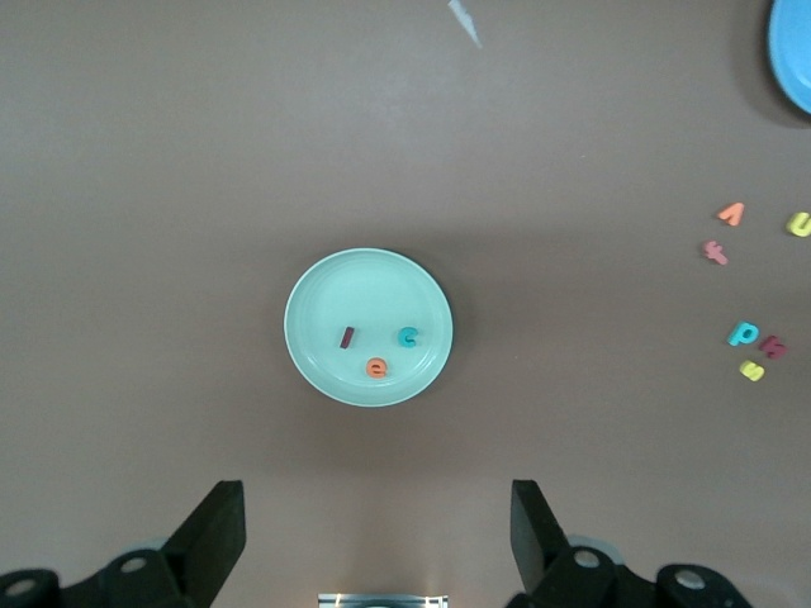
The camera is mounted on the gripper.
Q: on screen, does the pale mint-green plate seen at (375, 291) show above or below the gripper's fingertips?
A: above
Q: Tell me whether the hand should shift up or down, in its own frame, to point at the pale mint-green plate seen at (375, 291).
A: up
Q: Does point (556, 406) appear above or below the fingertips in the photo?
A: above
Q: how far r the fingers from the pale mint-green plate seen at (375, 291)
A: 16.8 inches
